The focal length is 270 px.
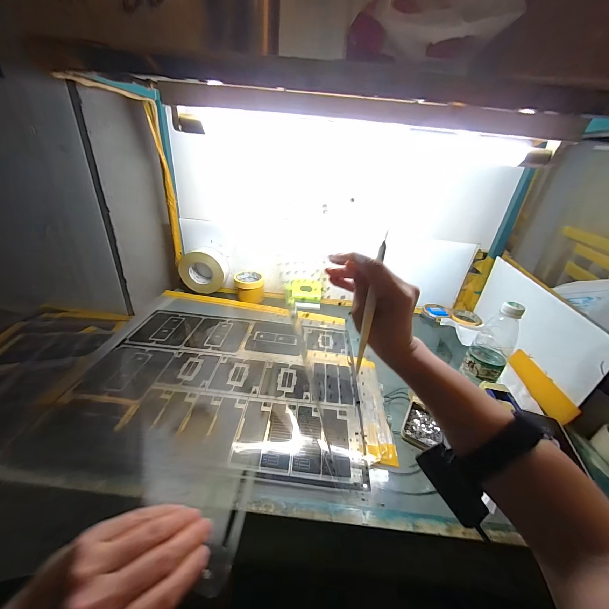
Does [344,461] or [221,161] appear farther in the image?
[221,161]

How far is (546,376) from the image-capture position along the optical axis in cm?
61.5

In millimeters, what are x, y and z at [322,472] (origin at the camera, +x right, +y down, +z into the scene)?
(27, 266, 428)

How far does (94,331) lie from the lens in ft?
3.465

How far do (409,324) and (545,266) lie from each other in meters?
0.911

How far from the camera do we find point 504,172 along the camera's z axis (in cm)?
76.5

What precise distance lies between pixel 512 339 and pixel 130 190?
1234 mm

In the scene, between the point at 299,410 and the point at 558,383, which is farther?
the point at 558,383

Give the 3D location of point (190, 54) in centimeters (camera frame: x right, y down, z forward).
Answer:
(-17.6, -38.4, 40.8)

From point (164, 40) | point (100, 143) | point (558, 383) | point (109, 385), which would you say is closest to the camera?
point (164, 40)

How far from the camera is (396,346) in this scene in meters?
0.287

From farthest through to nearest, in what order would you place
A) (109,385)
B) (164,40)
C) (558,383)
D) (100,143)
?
(100,143), (558,383), (109,385), (164,40)

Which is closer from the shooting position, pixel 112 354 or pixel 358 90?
pixel 358 90

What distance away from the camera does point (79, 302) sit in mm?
1212

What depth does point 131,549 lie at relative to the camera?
193 millimetres

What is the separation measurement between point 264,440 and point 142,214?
0.864 meters

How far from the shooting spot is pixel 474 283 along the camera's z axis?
0.925m

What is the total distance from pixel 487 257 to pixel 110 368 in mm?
1083

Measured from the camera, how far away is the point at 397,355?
11.47 inches

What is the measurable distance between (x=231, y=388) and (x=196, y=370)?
0.321 ft

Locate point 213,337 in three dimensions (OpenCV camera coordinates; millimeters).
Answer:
(-233, 85, 689)

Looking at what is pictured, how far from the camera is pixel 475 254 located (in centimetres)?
87.8

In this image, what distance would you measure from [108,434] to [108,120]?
86.0 cm
